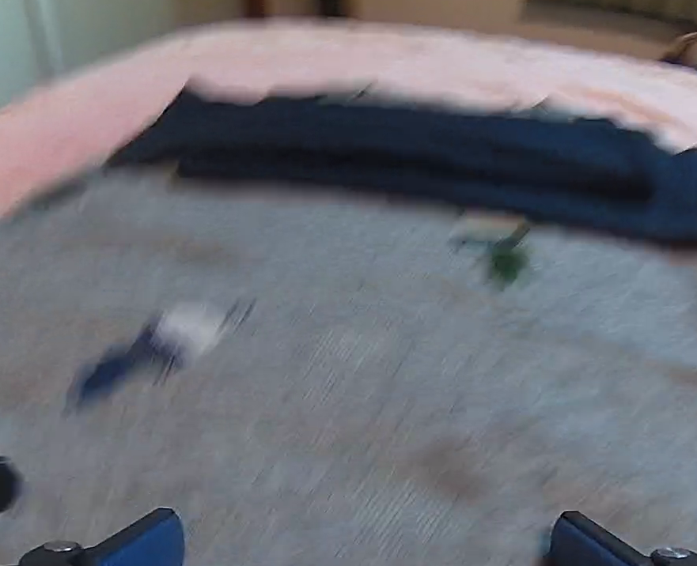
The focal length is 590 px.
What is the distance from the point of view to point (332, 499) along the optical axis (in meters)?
0.151

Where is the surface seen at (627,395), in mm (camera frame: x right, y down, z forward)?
(92, 35, 176)

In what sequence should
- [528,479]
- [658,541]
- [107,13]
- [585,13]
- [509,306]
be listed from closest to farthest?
[658,541]
[528,479]
[509,306]
[107,13]
[585,13]

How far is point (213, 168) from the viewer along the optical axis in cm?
32.7

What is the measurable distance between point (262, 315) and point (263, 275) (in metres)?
0.027

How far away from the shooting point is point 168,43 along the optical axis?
0.731 meters

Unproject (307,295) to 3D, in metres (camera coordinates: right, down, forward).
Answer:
(-0.016, 0.005, 0.231)

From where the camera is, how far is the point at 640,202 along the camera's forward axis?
11.03 inches

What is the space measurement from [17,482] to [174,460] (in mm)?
54

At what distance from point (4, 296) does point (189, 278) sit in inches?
3.81

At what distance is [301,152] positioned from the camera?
331mm

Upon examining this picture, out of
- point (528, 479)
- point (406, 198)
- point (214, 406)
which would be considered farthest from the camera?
point (406, 198)

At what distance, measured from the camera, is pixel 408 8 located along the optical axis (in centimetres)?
139.1

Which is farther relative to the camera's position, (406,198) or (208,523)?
(406,198)

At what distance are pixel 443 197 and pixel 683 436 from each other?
0.169 metres

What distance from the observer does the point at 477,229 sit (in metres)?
0.269

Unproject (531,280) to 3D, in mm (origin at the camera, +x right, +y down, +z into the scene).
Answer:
(74, -2, 233)

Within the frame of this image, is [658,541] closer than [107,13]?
Yes

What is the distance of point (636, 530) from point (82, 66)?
1.216 metres

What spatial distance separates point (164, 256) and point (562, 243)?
0.181 meters

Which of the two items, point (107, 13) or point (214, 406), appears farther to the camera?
point (107, 13)

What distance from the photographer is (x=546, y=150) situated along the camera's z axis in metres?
0.314

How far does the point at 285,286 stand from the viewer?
0.236 metres
